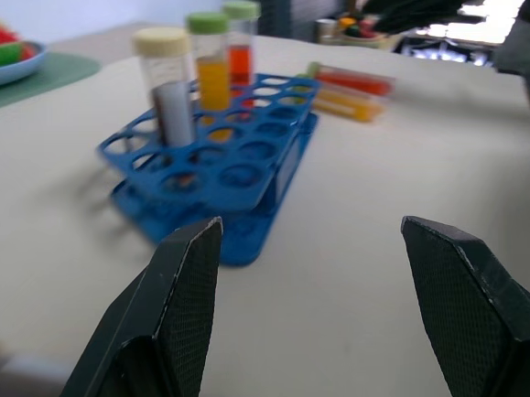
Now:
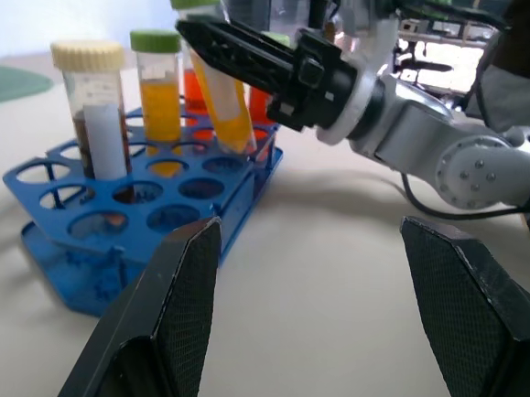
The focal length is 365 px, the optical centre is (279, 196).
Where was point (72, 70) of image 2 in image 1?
[148, 57]
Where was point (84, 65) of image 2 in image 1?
[157, 51]
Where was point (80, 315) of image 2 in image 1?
hidden
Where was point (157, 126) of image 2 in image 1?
[211, 98]
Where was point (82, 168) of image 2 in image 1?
[157, 138]
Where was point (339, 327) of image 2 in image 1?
[379, 260]
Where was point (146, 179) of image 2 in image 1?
[210, 145]
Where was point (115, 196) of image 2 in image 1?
[188, 160]
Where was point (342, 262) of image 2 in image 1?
[380, 209]
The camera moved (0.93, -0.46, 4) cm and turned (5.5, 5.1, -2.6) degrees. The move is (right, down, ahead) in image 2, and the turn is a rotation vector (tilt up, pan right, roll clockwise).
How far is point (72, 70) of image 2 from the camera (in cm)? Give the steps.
In image 1: (148, 57)
Lens distortion: small
Corrected for the turn = (148, 57) rotated by (-5.5, -5.1, 2.6) degrees = (121, 85)
Disparity in x = 121 − 72 = 49 px
Pixels from centre = 121 − 279 = -158 px
Depth = (focal length × move right − pixels from centre × move ahead) ÷ disparity = (365 × 0.93 − (-158) × 4) ÷ 49 = (339.45 − (-632)) ÷ 49 = 971.45 ÷ 49 = 19.8 cm
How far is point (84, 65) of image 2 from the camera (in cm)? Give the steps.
In image 1: (157, 51)
Lens distortion: small
Corrected for the turn = (157, 51) rotated by (-5.5, -5.1, 2.6) degrees = (131, 80)
Disparity in x = 131 − 84 = 47 px
Pixels from centre = 131 − 279 = -148 px
Depth = (focal length × move right − pixels from centre × move ahead) ÷ disparity = (365 × 0.93 − (-148) × 4) ÷ 47 = (339.45 − (-592)) ÷ 47 = 931.45 ÷ 47 = 19.8 cm
